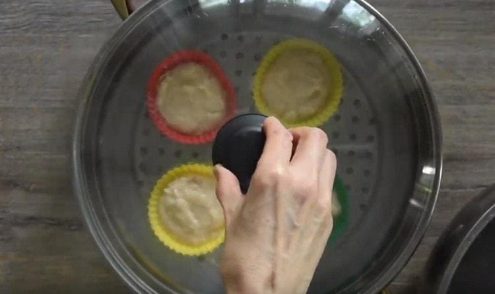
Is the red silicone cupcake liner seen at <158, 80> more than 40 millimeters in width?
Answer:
yep
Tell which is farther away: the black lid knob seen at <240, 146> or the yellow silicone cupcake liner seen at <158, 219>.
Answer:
the yellow silicone cupcake liner
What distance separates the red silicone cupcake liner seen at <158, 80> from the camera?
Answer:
71.0 centimeters
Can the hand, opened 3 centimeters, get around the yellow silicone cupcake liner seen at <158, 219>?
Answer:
nope
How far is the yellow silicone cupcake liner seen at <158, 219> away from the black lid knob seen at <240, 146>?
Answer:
13.1 centimeters
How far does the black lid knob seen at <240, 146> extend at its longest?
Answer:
5.0 centimeters
